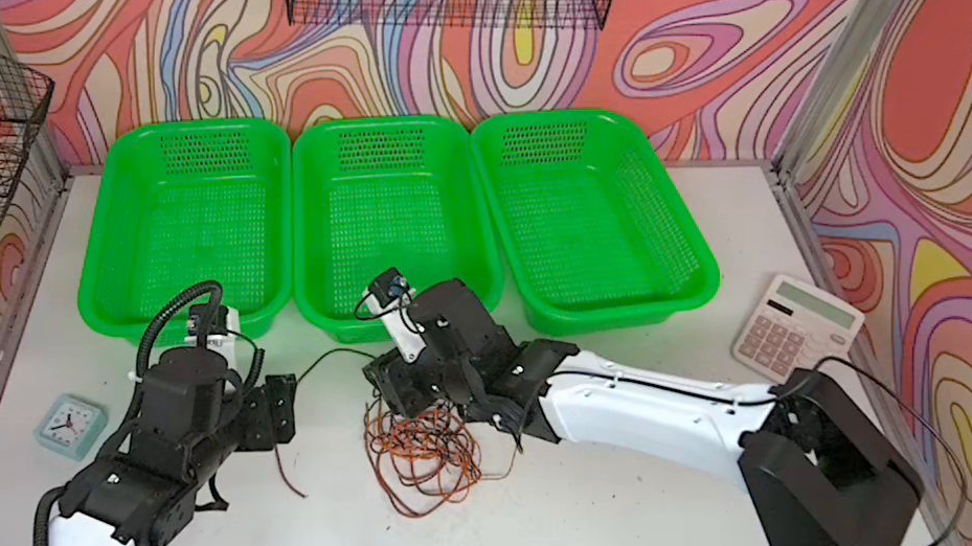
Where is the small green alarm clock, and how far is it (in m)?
(69, 425), 0.919 m
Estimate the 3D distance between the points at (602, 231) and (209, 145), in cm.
61.2
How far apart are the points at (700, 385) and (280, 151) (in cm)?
74.1
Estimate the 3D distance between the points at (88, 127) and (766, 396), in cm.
104.7
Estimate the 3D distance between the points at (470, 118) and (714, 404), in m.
0.77
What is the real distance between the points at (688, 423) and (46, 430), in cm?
73.4
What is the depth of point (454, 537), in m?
0.86
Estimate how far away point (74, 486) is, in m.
0.57
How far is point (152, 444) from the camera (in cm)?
61.1
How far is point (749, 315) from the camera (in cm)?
104.6
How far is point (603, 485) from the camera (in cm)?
89.8
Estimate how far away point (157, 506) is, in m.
0.57
